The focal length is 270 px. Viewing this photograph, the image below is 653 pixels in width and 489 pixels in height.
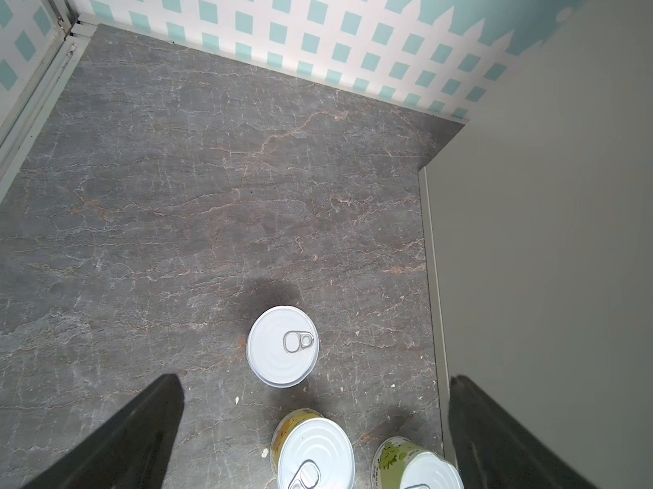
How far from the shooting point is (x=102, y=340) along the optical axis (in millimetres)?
291

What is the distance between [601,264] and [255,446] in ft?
1.185

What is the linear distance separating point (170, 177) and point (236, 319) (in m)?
0.210

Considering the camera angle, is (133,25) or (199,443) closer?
(199,443)

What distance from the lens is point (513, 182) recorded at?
31.9 centimetres

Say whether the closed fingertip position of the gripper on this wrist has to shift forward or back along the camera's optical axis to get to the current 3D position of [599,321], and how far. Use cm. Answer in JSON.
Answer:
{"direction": "forward", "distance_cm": 13.2}

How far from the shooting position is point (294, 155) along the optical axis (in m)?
0.446

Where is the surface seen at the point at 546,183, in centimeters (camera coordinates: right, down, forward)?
(21.8, -5.7, 28.2)

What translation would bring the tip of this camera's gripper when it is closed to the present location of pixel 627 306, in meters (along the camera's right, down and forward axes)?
(0.225, -0.006, 0.118)

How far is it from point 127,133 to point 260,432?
0.412m

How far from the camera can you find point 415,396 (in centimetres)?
37.3

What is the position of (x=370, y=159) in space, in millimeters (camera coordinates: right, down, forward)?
(78, -142, 490)

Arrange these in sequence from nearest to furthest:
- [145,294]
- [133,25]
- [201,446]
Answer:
[201,446]
[145,294]
[133,25]

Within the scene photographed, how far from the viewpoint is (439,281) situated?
1.364 feet

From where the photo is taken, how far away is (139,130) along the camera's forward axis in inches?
15.08

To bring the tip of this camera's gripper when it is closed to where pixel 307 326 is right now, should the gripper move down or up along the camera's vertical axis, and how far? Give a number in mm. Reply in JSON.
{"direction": "down", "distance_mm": 36}

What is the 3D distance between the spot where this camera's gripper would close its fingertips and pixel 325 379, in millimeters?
274

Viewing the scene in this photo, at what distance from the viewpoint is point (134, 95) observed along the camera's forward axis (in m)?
0.399

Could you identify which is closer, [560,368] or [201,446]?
[560,368]

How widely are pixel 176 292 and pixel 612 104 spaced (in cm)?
46.3

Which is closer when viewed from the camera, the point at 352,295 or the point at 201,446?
the point at 201,446

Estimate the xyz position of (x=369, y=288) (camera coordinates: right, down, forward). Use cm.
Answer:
(6.2, 5.9, 40.6)

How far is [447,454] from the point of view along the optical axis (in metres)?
0.353

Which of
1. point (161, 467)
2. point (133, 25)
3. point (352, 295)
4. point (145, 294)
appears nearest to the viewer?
point (161, 467)

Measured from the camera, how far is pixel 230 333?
332 millimetres

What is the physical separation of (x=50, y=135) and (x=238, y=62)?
0.999 feet

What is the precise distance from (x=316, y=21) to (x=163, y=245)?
0.429 meters
